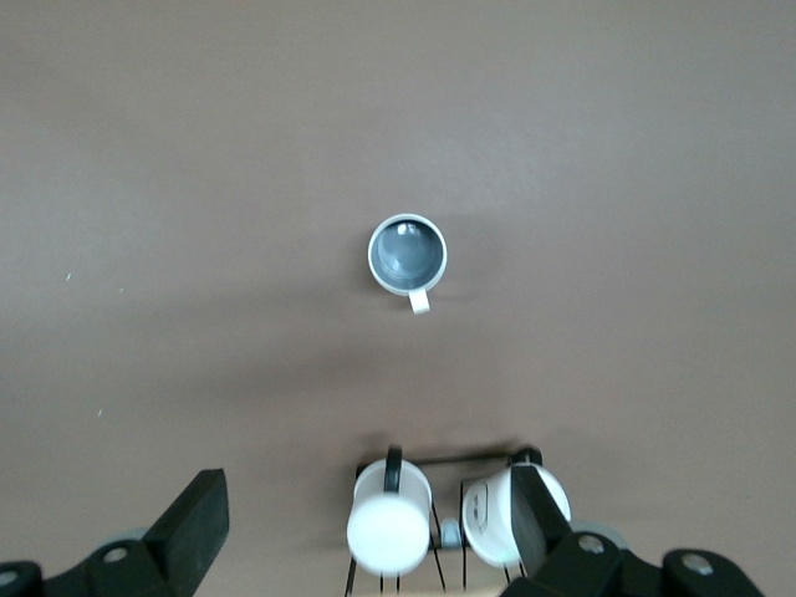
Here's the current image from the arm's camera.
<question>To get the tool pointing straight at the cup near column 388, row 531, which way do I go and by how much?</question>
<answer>1 millimeter to the right and 212 millimeters down should do it.</answer>
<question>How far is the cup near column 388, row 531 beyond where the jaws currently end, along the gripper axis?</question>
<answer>About 301 millimeters, forward only.</answer>
